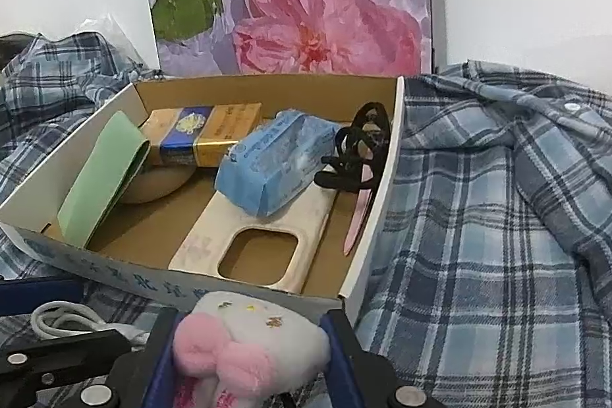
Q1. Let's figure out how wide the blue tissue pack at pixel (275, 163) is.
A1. The width of the blue tissue pack at pixel (275, 163) is 44 millimetres.

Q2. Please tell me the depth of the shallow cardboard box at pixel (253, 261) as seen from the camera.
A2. The distance from the camera to the shallow cardboard box at pixel (253, 261) comes out to 203 millimetres.

